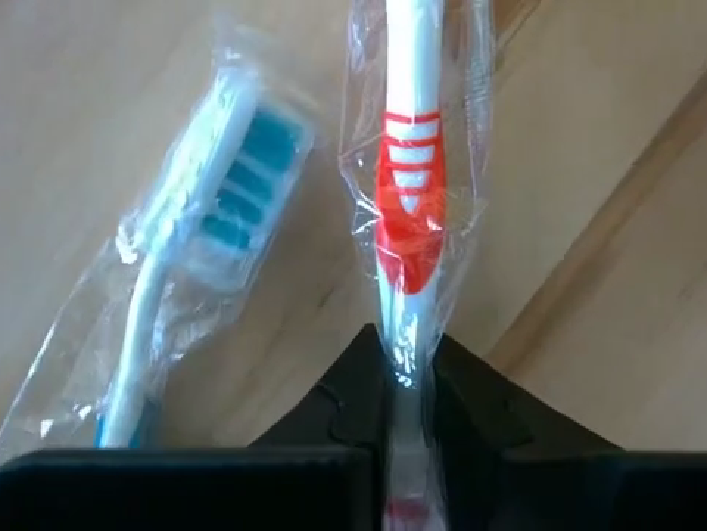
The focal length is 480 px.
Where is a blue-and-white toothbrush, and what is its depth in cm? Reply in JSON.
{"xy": [206, 223], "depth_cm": 9.1}
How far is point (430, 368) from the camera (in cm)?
8.5
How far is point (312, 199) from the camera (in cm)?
10.2
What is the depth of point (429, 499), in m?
0.085
